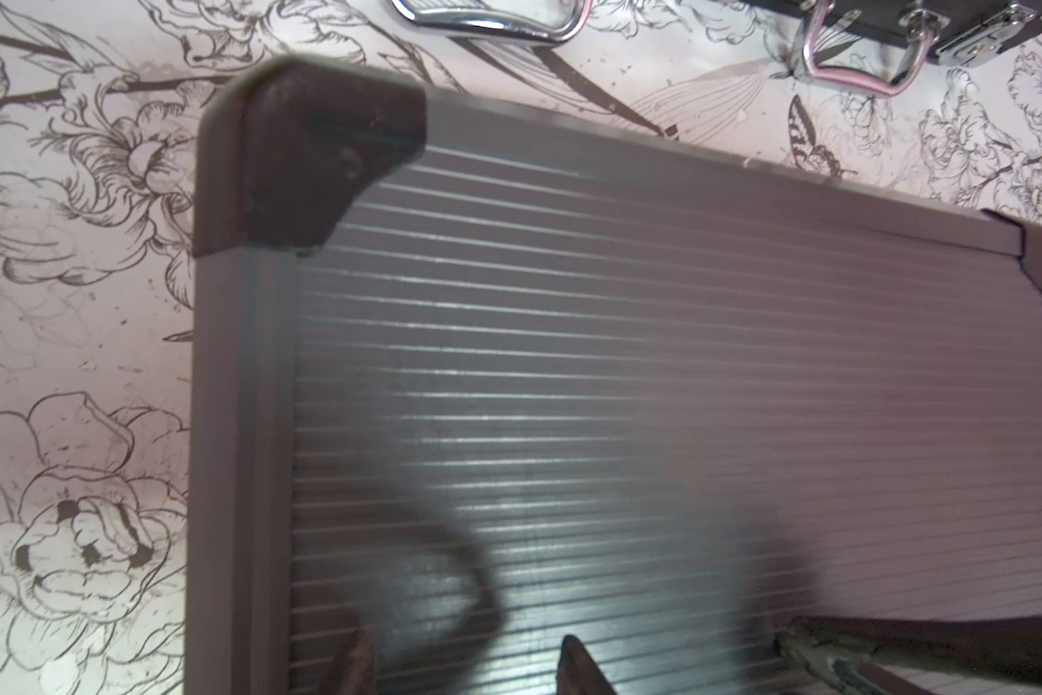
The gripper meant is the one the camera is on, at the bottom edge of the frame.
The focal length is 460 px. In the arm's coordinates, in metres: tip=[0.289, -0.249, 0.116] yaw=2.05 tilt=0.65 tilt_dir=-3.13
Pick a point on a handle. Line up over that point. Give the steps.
Handle: pixel (863, 83)
Going straight down, the gripper lands at: (452, 640)
Gap right in the image ≈ 0.303 m
Gap up in the image ≈ 0.261 m
Image right, in the arm's axes = (cos(yaw), sin(yaw)) = (cos(2.05), sin(2.05)) = (-0.461, 0.887)
Image up, in the arm's axes = (-sin(yaw), cos(yaw)) = (-0.887, -0.461)
Move = gap right × image right + gap up × image up = 0.303 × (-0.461, 0.887) + 0.261 × (-0.887, -0.461) = (-0.371, 0.148) m
New position = tip + move = (0.289, -0.249) + (-0.371, 0.148) = (-0.082, -0.101) m
Length of the move = √((-0.371)² + 0.148²) = 0.399 m
Lined up before moving (within 0.02 m)? 0.399 ≥ 0.02, so no
